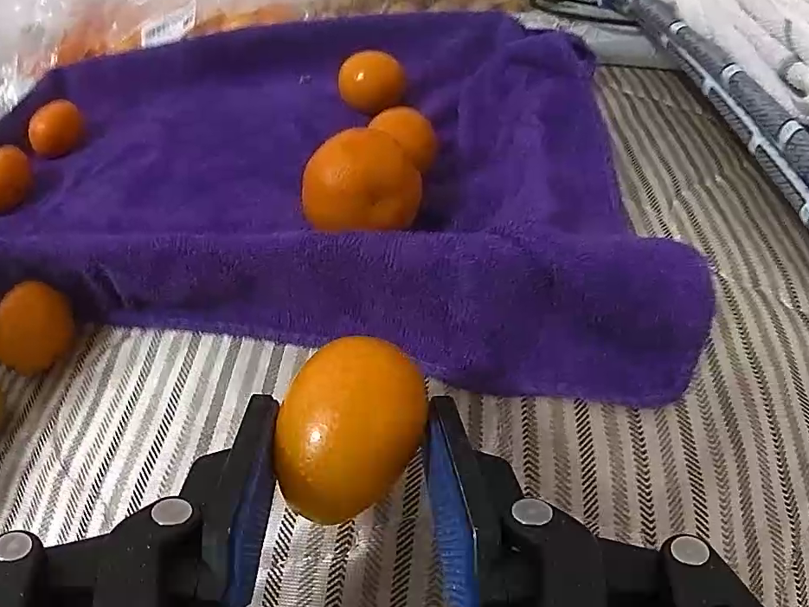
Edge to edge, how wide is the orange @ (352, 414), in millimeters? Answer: Approximately 28 mm.
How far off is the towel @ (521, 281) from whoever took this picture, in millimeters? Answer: I'd estimate 135 mm.
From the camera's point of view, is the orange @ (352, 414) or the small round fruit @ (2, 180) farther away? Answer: The small round fruit is further.
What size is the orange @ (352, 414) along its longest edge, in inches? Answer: That's around 1.6 in.
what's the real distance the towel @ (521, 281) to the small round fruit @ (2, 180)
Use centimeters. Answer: Approximately 27.6 cm.
